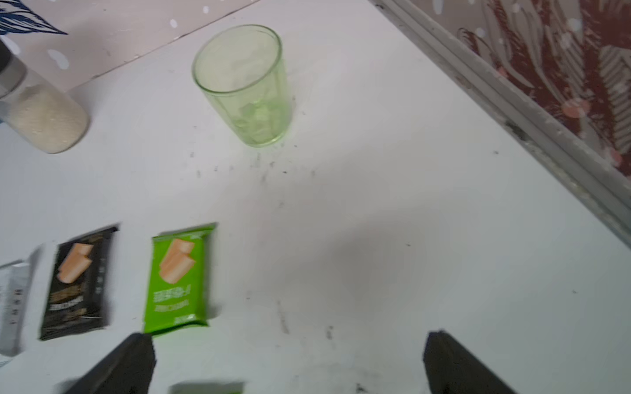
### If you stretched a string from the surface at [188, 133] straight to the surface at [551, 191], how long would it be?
Estimated: 31.7 cm.

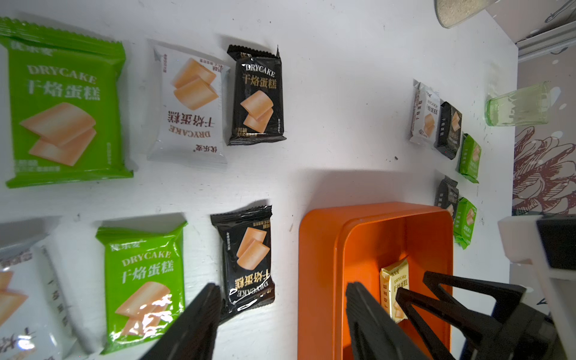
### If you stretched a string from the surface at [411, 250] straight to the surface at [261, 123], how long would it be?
Estimated: 26.6 cm.

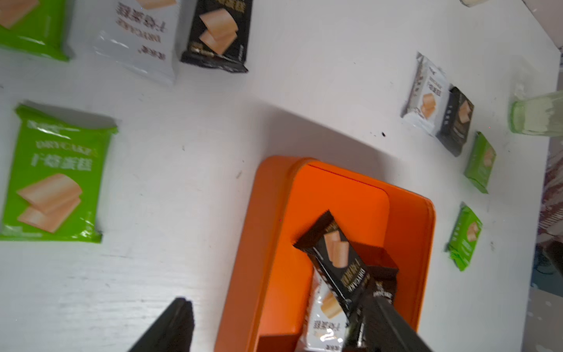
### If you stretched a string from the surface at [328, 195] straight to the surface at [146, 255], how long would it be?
Estimated: 17.3 cm.

